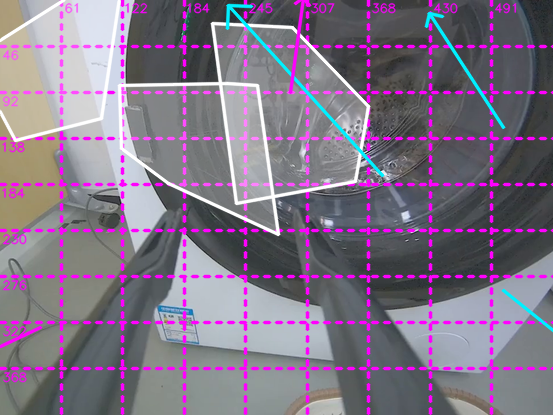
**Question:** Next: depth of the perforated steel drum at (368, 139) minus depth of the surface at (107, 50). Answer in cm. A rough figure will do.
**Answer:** ~9 centimeters.

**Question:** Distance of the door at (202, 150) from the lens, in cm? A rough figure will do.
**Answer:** ~31 centimeters.

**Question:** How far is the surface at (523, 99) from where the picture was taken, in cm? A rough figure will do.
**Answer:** ~29 centimeters.

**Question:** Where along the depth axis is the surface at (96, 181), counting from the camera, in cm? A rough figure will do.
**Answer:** ~96 centimeters.

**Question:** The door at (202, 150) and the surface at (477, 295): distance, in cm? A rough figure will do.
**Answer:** ~44 centimeters.

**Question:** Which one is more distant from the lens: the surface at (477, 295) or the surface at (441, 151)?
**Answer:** The surface at (477, 295).

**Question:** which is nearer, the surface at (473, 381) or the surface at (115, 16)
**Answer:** The surface at (115, 16).

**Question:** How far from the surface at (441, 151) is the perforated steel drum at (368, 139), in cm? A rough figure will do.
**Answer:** ~9 centimeters.

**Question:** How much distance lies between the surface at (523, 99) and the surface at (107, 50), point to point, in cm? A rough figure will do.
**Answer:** ~43 centimeters.

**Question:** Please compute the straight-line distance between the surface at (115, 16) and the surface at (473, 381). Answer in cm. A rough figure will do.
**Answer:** ~80 centimeters.

